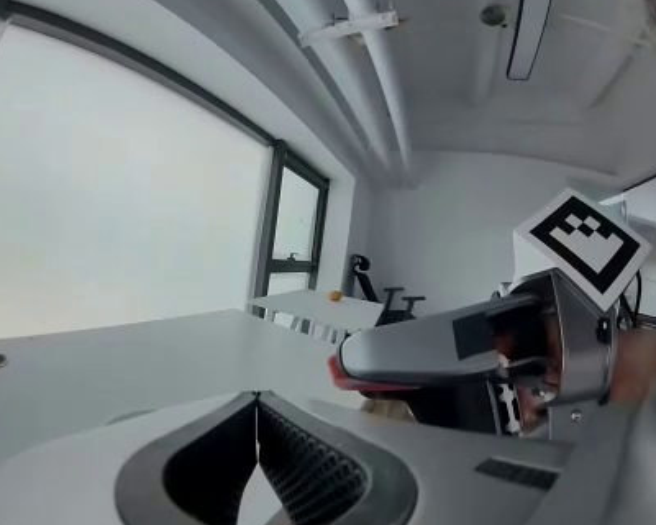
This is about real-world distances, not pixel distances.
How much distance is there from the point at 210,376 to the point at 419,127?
3.395 meters

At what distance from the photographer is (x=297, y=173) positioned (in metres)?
1.832

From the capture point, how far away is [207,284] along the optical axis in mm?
1227

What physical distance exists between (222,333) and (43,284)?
67.3 cm

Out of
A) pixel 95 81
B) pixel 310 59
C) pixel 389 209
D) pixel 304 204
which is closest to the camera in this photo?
pixel 95 81

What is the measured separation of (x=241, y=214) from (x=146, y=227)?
0.624 m

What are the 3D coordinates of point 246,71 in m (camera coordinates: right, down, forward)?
(-0.286, -0.799, 0.842)

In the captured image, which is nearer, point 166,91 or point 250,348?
point 250,348

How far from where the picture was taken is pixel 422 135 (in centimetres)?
289.5

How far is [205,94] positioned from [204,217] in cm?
61.8

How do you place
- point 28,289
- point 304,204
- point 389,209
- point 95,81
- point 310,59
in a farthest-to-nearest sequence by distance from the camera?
point 389,209
point 304,204
point 310,59
point 95,81
point 28,289

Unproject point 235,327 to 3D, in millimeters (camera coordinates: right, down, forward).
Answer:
(-273, 199, 695)

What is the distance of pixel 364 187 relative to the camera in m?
2.651

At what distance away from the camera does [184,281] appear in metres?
1.077

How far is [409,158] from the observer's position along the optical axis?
2151 mm

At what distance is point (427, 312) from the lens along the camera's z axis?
9.718 feet

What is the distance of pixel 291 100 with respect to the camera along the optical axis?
1.157 metres

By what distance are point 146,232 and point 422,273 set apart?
2.844 metres

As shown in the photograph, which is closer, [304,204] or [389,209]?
[304,204]

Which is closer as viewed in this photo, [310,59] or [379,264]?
[310,59]

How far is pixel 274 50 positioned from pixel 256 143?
0.581 m

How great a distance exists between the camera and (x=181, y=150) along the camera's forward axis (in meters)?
0.949

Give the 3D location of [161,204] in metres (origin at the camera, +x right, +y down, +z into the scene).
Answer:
(-0.710, -0.267, 0.901)
